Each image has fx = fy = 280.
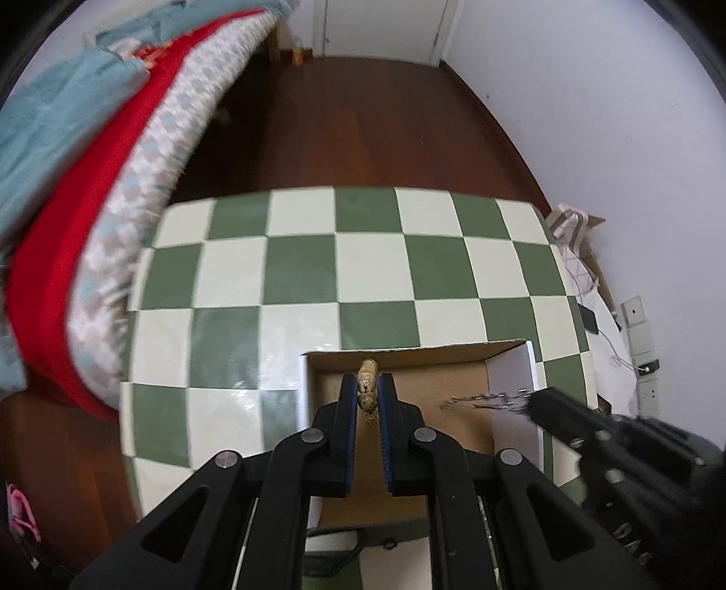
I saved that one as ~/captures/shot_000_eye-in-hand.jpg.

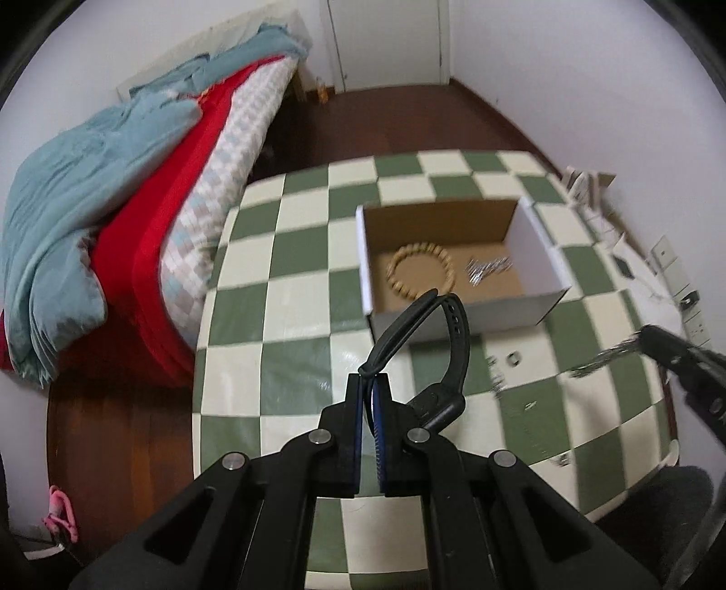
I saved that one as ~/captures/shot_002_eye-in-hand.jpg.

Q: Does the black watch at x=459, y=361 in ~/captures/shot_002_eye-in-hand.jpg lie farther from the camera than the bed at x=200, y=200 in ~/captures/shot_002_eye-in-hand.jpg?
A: no
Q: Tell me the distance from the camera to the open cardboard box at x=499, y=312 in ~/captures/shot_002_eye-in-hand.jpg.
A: 8.7 inches
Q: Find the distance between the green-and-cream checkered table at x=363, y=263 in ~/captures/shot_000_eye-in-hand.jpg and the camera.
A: 11.2 inches
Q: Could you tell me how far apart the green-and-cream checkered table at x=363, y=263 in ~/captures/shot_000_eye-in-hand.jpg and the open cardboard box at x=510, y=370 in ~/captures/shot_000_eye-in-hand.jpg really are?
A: 7.0 inches
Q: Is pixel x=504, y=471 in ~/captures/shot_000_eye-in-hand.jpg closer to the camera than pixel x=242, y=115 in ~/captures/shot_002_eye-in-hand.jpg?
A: yes
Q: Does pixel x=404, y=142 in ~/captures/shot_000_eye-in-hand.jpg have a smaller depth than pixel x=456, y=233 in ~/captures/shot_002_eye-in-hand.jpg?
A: no
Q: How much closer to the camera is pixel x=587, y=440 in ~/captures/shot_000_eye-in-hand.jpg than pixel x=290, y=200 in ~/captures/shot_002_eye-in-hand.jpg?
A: 12.3 inches
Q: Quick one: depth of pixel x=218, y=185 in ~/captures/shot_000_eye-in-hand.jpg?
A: 33.2 inches
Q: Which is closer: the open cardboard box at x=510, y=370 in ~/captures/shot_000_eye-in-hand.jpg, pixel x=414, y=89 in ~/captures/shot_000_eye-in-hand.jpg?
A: the open cardboard box at x=510, y=370 in ~/captures/shot_000_eye-in-hand.jpg
